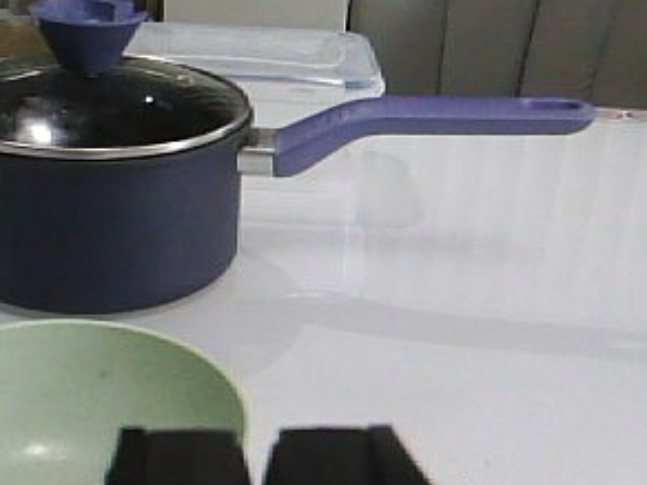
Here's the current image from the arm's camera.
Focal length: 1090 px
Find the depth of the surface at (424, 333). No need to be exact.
Approximately 55 cm
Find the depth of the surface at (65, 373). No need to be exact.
Approximately 43 cm
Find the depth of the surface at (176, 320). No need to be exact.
Approximately 54 cm
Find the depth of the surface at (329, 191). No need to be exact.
Approximately 72 cm
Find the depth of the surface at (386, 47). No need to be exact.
Approximately 163 cm
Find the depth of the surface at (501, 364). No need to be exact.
Approximately 53 cm
